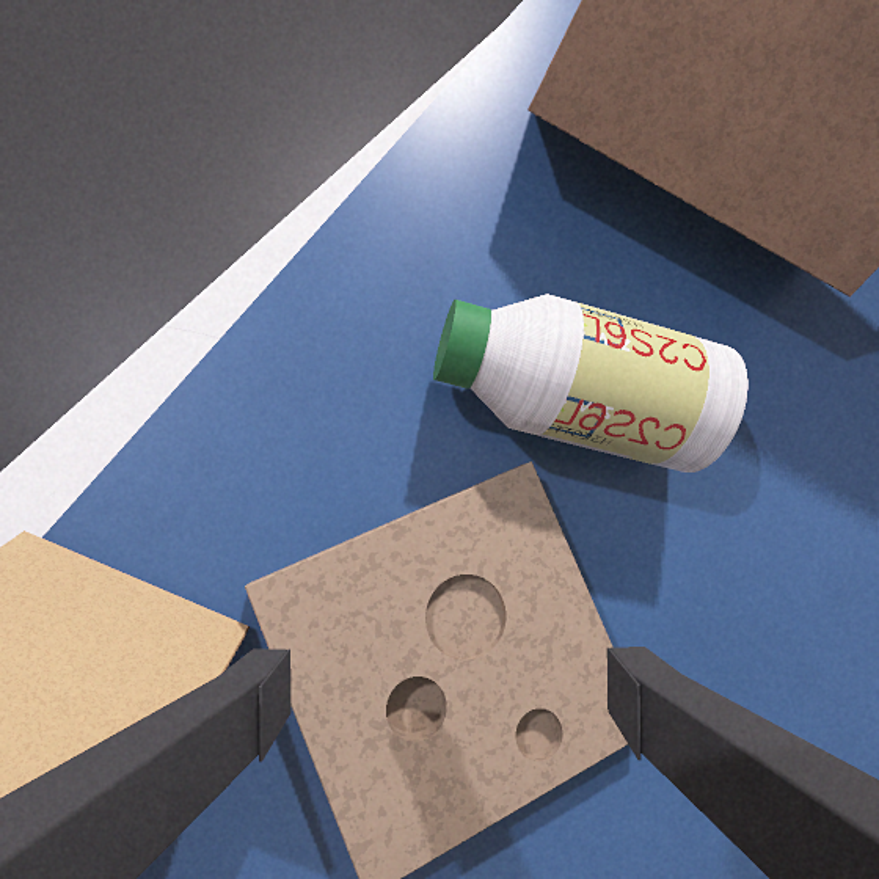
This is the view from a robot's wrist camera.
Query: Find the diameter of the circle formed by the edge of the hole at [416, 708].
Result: 2.1 centimeters.
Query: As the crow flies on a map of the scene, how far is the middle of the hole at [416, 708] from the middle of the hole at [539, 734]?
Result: 4.6 centimeters.
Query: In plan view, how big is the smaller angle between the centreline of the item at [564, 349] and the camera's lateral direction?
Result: 12°.
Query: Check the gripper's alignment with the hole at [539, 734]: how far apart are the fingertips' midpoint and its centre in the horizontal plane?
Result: 5.8 centimeters.
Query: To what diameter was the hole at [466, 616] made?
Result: 3.0 centimeters.
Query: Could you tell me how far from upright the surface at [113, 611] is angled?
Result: 34°.
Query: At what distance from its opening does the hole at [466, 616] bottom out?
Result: 0.4 centimeters.
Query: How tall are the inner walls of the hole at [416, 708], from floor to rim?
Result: 0.9 centimeters.
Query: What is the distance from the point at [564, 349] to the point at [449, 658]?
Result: 11.4 centimeters.
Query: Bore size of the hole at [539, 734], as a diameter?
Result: 1.8 centimeters.
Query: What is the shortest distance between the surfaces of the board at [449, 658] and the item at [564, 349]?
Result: 1.0 centimeters.
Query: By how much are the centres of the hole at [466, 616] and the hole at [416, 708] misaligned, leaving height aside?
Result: 3.5 centimeters.
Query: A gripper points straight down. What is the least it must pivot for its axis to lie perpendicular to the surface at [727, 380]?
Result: 7°.
